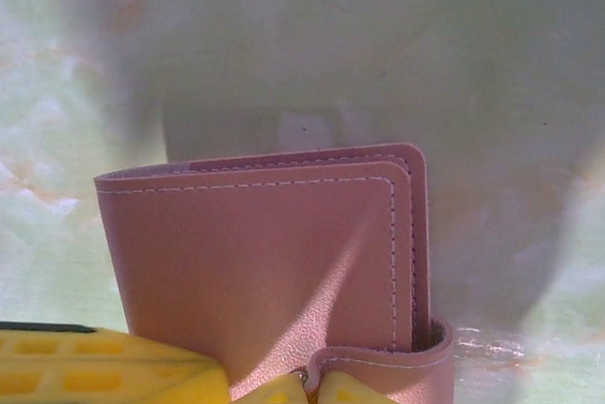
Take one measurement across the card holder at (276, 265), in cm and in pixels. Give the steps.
Actual span ≈ 7.3 cm
Edge pixels: (124, 306), (428, 280)
Span in the image = √((428 - 124)² + (306 - 280)²) = 305 px
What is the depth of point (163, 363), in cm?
9.0
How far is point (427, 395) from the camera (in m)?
0.091
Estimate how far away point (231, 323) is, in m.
0.096
